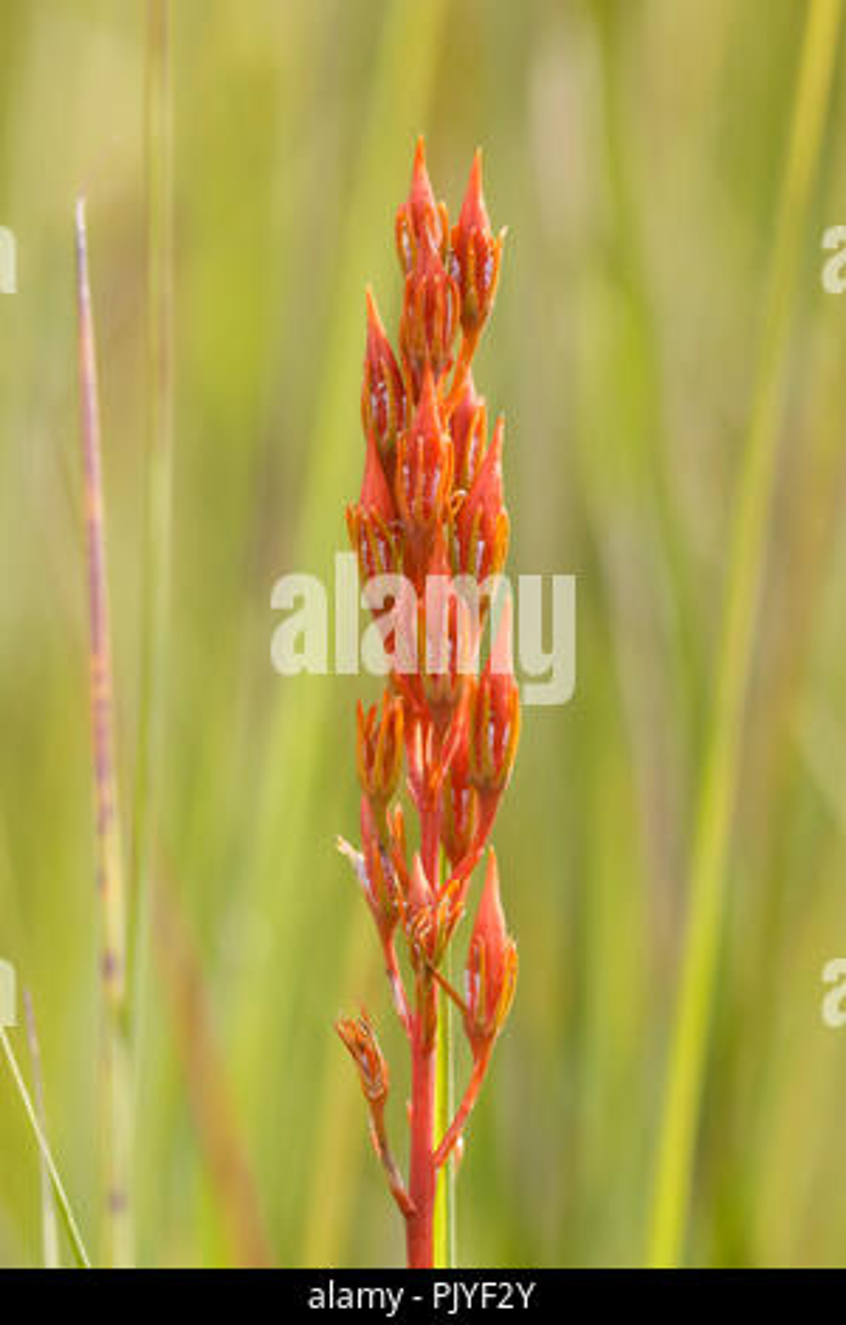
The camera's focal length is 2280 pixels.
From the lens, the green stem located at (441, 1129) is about 153 millimeters away.
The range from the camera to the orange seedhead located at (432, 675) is 141 millimeters.
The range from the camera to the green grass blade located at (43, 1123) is 161 millimeters.
